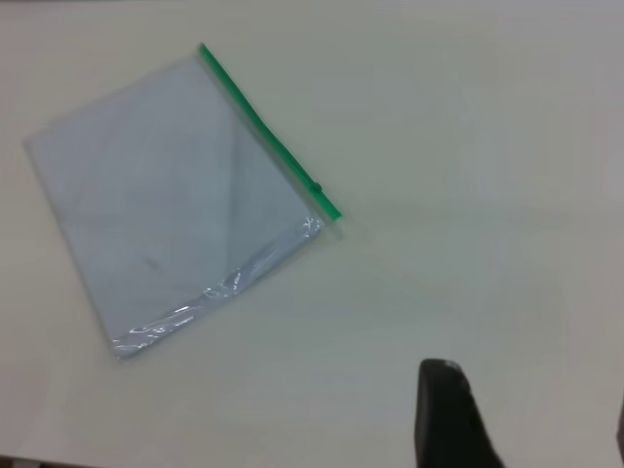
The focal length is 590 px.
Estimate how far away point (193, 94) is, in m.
0.678
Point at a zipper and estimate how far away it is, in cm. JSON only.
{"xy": [264, 130], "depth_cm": 63.0}
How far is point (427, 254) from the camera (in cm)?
53.5
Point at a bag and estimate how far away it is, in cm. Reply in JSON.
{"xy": [176, 195], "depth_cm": 60.8}
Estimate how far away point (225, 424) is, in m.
0.486
